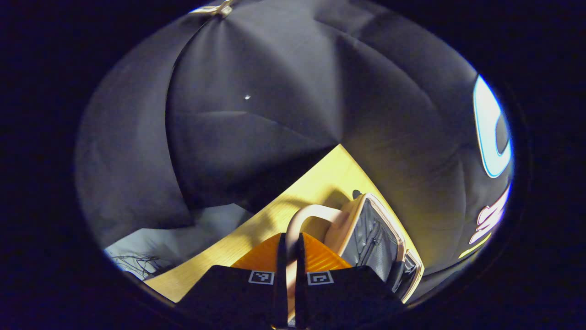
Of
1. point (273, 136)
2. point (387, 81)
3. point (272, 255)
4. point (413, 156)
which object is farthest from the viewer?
point (273, 136)

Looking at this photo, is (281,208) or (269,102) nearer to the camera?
(281,208)

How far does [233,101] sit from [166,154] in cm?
22.9

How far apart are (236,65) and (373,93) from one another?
302 mm

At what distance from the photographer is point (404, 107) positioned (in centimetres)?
22.1

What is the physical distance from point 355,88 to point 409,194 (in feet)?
1.220

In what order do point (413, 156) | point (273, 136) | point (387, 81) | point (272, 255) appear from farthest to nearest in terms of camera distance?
point (273, 136)
point (413, 156)
point (387, 81)
point (272, 255)

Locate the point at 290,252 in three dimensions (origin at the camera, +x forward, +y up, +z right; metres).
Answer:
(0.109, -0.085, -0.002)

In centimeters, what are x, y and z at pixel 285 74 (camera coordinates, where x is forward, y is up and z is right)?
(26.1, 23.0, -1.4)

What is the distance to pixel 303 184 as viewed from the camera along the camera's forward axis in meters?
0.270

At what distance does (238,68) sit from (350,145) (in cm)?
37.5

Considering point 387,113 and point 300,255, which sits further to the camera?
point 387,113

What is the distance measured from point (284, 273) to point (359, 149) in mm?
405

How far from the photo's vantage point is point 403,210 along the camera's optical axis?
370 mm

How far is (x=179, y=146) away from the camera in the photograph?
0.297 m

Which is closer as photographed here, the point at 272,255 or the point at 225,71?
the point at 272,255

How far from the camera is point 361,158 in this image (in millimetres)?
407

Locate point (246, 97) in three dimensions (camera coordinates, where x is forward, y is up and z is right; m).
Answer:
(0.295, 0.187, -0.109)

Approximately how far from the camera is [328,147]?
1.514 feet

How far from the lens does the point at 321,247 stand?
0.106 metres

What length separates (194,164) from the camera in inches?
14.15

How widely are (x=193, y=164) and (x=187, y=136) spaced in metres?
0.104

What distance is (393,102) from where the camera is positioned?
236 millimetres
